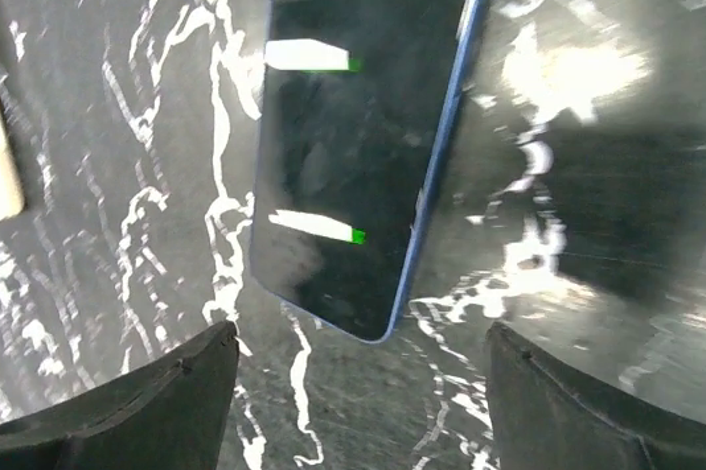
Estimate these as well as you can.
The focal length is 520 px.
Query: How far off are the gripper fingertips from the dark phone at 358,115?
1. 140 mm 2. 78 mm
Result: 2.
